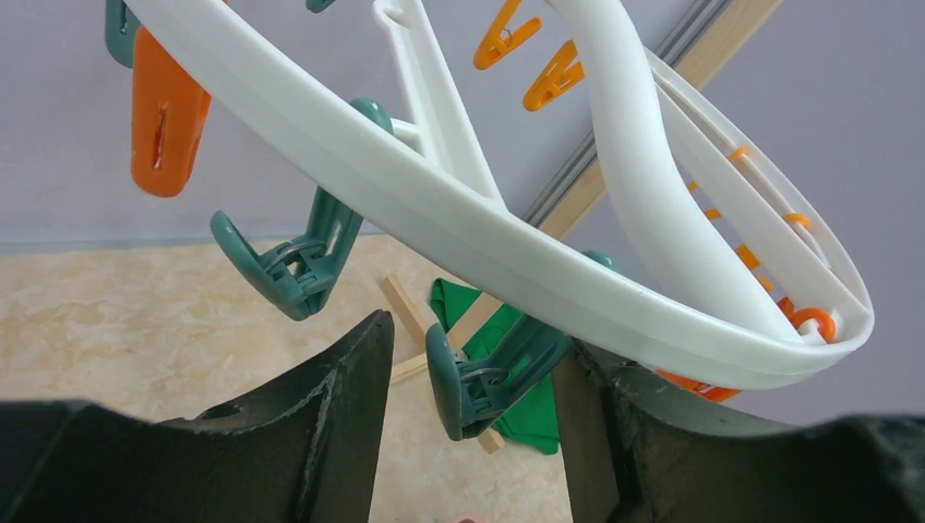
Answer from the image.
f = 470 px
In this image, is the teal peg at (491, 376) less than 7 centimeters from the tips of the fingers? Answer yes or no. Yes
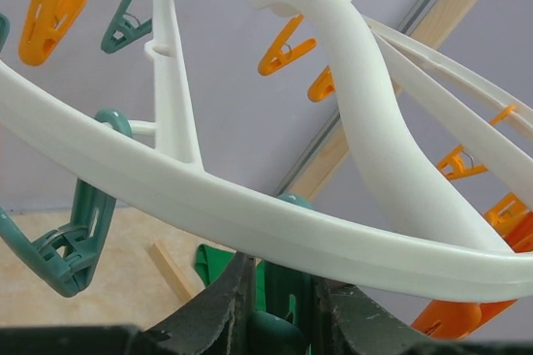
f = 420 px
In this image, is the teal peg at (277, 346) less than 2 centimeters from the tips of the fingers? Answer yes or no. No
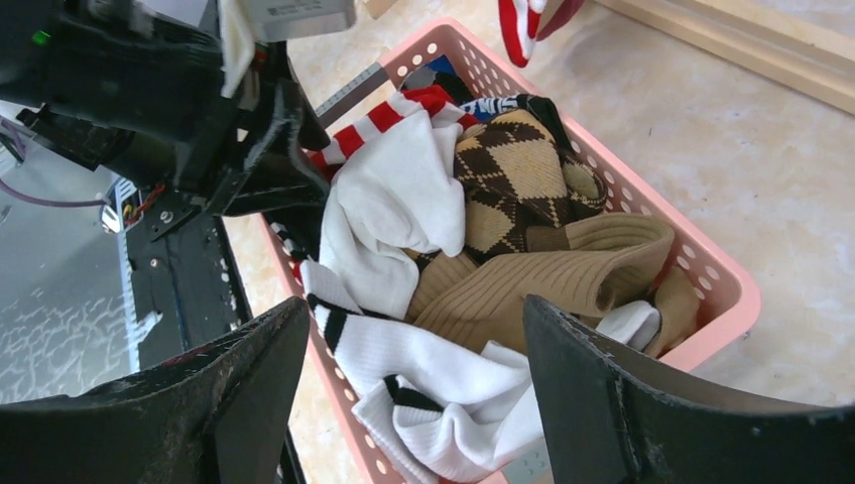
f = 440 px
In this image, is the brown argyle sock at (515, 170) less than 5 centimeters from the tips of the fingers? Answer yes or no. No
